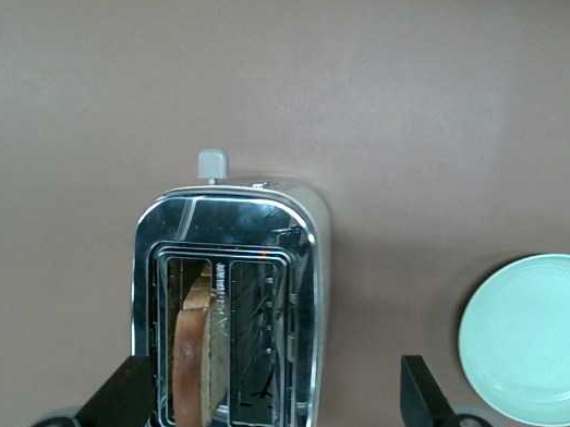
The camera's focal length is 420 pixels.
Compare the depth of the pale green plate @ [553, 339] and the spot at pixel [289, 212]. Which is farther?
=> The more distant is the pale green plate @ [553, 339].
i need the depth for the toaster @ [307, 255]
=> 0.322m.
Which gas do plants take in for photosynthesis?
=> Plants take in carbon dioxide for photosynthesis.
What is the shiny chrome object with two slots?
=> A toaster
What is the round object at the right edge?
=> A pale green plate
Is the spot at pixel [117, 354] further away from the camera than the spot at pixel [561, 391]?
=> yes
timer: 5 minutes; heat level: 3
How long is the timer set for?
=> The timer is set for 5 minutes.
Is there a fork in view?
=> No, there is no fork in view.
